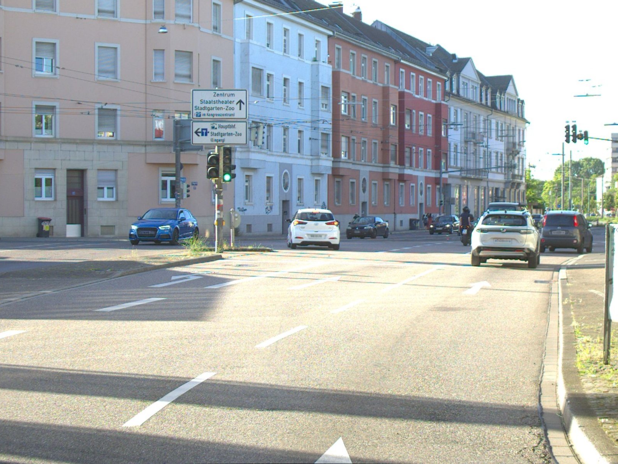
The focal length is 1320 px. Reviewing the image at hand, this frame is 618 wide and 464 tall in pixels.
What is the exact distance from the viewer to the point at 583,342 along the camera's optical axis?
1408cm

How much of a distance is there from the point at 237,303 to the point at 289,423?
35.5ft

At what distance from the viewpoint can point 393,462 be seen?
791 centimetres

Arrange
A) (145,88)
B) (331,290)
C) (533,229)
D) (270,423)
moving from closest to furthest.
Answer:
(270,423)
(331,290)
(533,229)
(145,88)

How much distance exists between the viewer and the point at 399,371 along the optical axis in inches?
486

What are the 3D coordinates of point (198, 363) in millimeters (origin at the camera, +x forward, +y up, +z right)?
(12722, -1252, -1065)

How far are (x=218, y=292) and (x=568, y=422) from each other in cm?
1374

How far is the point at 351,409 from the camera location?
9.89 metres

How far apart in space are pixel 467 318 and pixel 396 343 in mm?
3967

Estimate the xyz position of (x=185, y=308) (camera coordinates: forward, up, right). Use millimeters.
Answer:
(18992, -1092, -1778)

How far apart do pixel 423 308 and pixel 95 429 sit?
11.5 m

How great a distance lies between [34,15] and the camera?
2748 inches

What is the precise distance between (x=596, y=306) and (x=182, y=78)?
56993 millimetres

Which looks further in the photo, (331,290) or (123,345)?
(331,290)

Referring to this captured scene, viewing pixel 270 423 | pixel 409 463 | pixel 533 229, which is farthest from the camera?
pixel 533 229

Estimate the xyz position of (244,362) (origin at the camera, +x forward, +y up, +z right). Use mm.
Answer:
(12755, -1250, -621)

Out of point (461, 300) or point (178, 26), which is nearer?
point (461, 300)

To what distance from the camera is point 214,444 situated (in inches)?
332

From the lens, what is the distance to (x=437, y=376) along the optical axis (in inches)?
470

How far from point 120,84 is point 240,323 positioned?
57.7 m

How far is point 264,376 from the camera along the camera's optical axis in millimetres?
11769

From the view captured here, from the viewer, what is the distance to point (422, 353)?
45.5ft

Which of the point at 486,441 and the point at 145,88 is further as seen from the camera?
the point at 145,88
